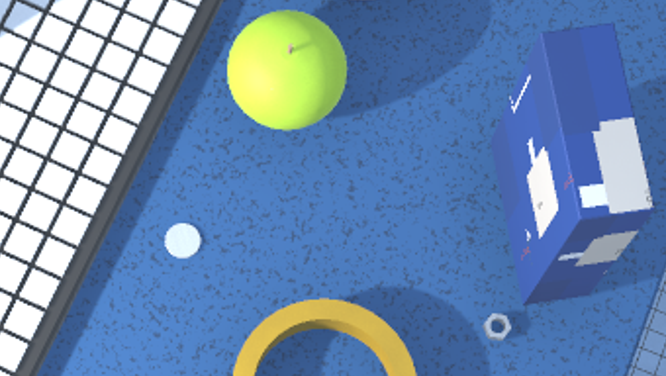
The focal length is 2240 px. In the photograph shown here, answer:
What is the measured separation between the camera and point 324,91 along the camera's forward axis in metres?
1.197

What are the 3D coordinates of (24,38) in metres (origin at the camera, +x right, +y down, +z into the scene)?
(-0.171, -0.083, 1.231)

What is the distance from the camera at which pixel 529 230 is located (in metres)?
1.172

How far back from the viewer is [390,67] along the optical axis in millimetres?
1255

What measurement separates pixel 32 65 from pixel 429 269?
9.65 inches

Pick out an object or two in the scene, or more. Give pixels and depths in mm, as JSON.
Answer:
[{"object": "coin", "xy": [183, 239], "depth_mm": 1218}, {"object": "box", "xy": [570, 165], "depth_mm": 1057}]

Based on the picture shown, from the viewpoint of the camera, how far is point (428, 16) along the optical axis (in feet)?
4.150

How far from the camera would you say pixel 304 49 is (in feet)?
3.909

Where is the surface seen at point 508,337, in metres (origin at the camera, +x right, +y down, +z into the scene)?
(0.095, 0.081, 1.217)

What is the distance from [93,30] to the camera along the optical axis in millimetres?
1233

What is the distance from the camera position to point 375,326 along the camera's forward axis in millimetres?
1190

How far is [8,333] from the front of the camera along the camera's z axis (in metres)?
1.185
